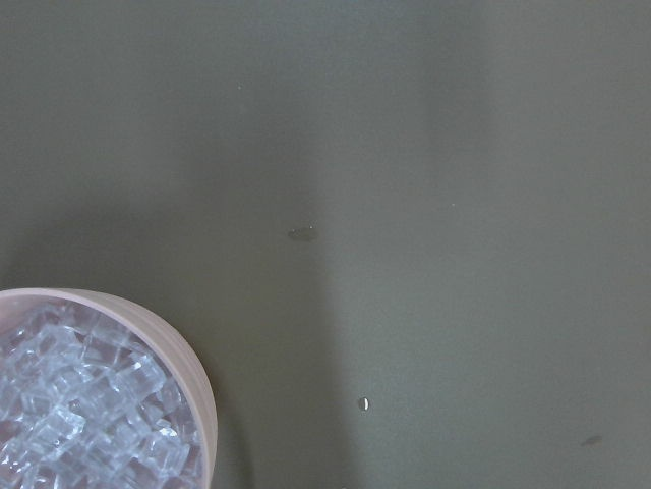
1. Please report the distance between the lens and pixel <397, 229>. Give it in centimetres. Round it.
34
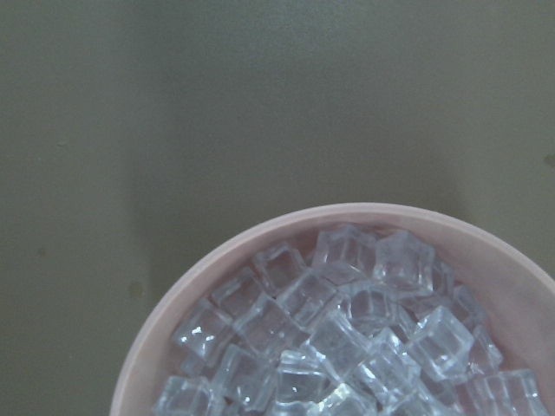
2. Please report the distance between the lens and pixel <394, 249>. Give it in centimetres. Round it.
19
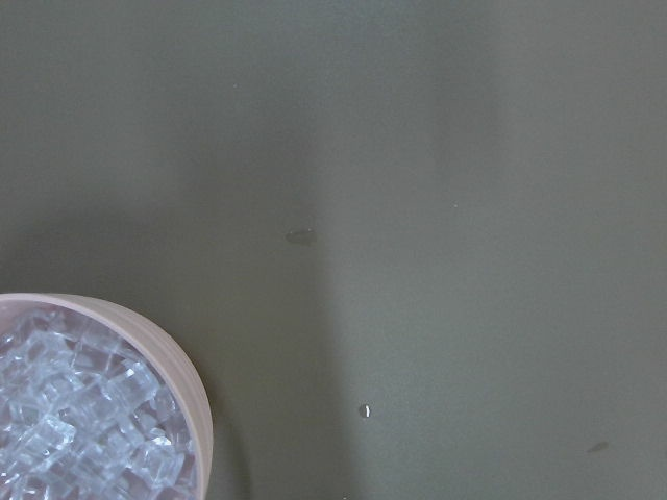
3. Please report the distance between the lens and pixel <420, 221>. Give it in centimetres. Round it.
34
